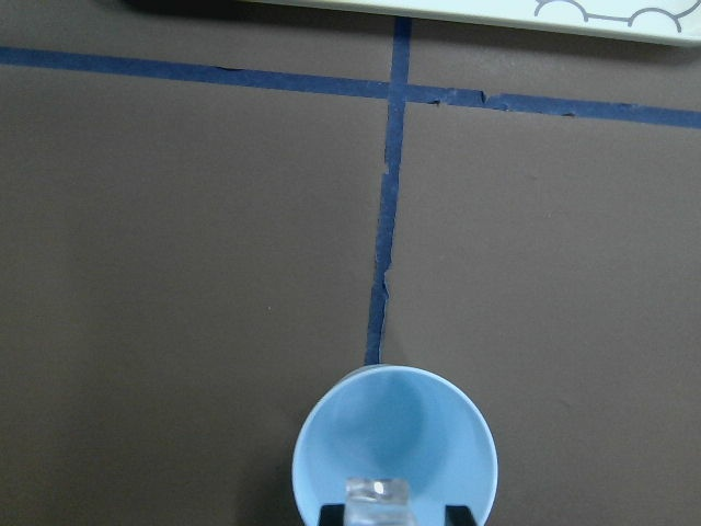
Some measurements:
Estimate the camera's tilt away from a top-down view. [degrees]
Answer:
3
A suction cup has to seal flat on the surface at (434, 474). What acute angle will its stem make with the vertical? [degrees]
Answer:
73
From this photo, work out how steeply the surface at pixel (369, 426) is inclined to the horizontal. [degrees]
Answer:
3
